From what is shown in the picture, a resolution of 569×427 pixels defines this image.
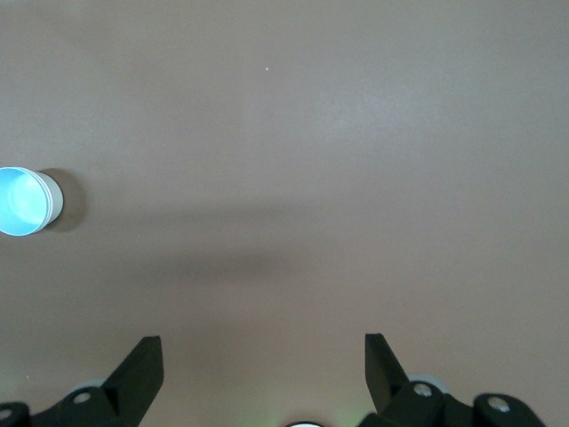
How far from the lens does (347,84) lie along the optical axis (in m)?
0.580

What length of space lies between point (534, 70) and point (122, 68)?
696 millimetres

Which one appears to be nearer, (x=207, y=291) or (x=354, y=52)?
(x=354, y=52)

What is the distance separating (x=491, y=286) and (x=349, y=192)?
1.030ft

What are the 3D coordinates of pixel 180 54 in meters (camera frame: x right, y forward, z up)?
(-0.183, 0.589, 0.276)

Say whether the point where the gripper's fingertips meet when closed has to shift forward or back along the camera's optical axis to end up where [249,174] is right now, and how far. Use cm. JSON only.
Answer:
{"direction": "forward", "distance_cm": 45.6}

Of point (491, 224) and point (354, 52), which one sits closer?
point (354, 52)

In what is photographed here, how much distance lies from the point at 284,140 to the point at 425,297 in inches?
15.27

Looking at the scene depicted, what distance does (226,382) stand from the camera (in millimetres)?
701

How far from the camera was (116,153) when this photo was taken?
0.629m

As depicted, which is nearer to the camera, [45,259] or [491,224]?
[491,224]

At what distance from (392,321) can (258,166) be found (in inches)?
15.16

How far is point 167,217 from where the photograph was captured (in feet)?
2.114

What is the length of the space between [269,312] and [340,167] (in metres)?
0.307

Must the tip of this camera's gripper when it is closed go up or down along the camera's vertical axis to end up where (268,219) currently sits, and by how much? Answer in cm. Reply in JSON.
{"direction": "up", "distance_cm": 5.2}

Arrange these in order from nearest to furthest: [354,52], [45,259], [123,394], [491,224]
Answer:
[123,394] → [354,52] → [491,224] → [45,259]

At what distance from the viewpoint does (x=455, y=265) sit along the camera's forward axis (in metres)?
0.625

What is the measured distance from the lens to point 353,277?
64.2 centimetres

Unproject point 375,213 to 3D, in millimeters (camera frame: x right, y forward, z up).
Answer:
(159, 617, 3)

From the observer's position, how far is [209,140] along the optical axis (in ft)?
2.011

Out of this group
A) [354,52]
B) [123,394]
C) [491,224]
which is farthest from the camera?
[491,224]

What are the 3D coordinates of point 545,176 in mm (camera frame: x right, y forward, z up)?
(445, 586, 66)

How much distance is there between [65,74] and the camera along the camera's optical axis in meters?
0.607

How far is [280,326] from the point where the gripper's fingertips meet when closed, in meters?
0.530

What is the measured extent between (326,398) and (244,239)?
0.367 metres

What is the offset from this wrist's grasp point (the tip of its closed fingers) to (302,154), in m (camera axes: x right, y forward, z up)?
(0.039, 0.442, 0.166)

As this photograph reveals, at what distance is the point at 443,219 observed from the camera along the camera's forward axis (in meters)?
0.611
